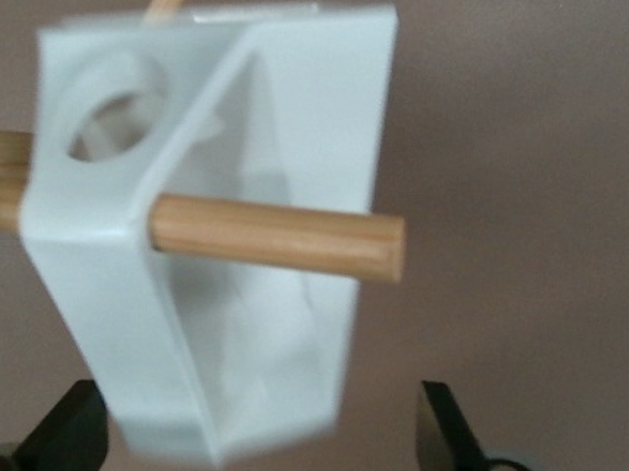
Before approaching the peg seen at x=280, y=240, the arm must first move 0.8 cm to the right and 6.4 cm up.
Before approaching the cup seen at x=103, y=272, the arm must first move 2.0 cm to the left and 5.8 cm up.
The peg seen at x=280, y=240 sits 8.0 cm from the camera.
